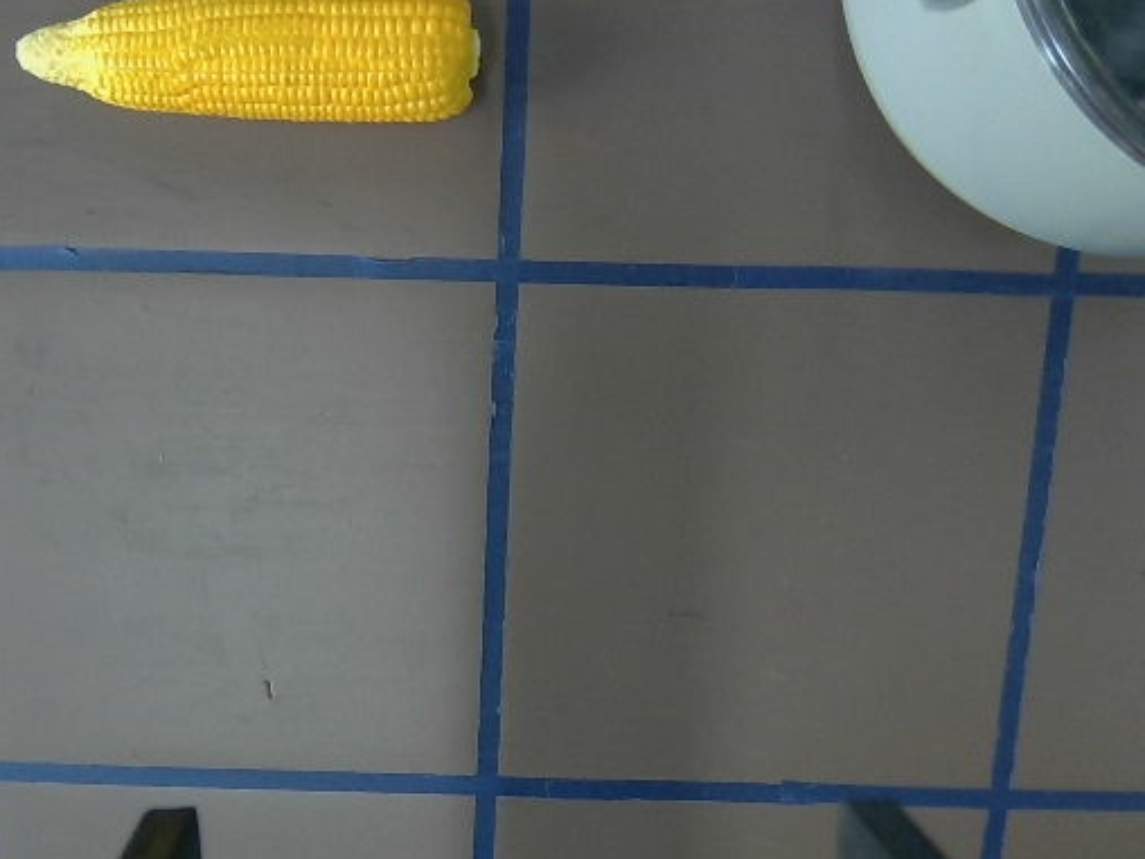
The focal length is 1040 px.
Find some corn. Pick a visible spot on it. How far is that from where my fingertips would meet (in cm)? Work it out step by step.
Where the fingertips would meet: at (510, 826), depth ≈ 16.0 cm
Corn: at (312, 52), depth ≈ 39.4 cm
Ahead = object depth - fingertip depth = 39.4 - 16.0 = 23.4 cm
Right of the fingertips ≈ -5.8 cm
Down from the fingertips ≈ -20.7 cm
Total distance = √(ahead² + right² + down²) = √(23.4² + (-5.8)² + (-20.7)²) = 31.8 cm
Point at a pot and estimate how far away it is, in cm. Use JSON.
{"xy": [997, 19], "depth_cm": 32.0}
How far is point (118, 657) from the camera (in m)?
0.481
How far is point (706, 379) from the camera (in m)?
0.456
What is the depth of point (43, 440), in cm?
46.4
